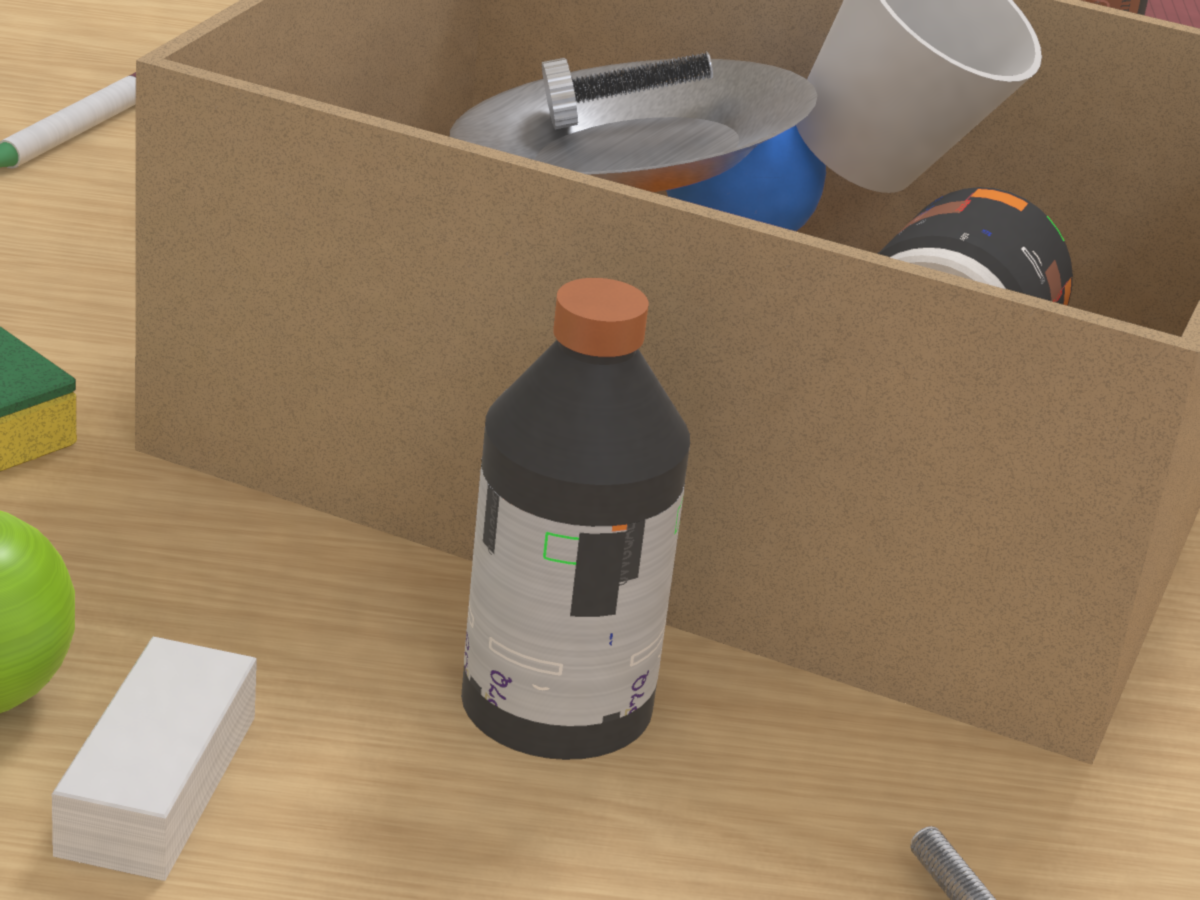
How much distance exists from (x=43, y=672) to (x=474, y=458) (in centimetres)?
18.9

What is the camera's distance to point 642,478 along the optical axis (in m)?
0.796

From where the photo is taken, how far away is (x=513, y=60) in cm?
118.1

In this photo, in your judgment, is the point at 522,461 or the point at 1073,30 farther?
the point at 1073,30

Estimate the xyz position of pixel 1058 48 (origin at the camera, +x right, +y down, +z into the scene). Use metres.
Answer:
(0.201, -0.176, 1.070)

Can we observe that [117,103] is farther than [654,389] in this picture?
Yes

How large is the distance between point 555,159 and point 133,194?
27.4cm

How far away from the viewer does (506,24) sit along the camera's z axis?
117.3cm

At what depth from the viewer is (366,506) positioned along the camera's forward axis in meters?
0.957

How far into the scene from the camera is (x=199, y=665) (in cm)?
82.9

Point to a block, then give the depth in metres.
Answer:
(154, 759), 0.785 metres

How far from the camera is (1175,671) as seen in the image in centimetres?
93.2

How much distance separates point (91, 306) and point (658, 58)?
0.288m

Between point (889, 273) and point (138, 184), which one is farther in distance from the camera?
point (138, 184)

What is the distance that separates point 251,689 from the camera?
83.9cm

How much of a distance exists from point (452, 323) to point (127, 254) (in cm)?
29.2

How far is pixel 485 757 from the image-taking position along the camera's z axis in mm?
846

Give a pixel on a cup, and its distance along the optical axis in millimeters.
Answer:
(910, 84), 992 millimeters

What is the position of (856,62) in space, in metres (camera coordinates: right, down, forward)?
(0.105, -0.159, 1.003)
